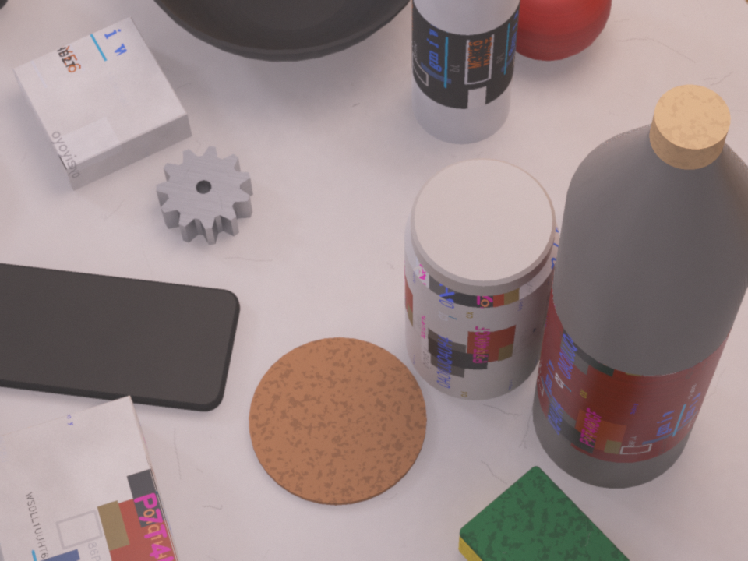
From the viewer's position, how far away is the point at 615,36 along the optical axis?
1075mm

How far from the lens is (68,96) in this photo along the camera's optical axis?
1031mm

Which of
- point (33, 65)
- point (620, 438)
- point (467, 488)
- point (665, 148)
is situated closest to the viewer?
point (665, 148)

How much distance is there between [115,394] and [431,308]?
7.88 inches

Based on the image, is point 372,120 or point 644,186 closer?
point 644,186

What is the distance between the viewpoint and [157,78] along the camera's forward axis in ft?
3.397

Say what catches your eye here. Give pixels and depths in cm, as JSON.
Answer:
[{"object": "jar", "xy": [478, 277], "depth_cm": 84.0}, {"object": "gear", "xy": [205, 195], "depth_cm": 100.6}]

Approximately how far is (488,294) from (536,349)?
0.102 meters

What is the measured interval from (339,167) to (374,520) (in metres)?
0.221

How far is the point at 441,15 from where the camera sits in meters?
0.929

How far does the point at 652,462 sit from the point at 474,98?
23.5 centimetres

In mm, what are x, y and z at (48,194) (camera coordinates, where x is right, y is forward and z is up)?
(-194, 1032, 51)

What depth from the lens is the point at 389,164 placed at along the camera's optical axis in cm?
103.7

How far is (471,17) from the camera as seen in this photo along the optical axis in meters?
0.925

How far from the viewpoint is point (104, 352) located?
97.6 cm

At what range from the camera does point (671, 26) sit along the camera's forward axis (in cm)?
107.7

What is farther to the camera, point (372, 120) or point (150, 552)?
point (372, 120)

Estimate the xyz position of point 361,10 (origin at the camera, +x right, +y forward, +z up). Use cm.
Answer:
(-0.8, 107.8, 16.8)
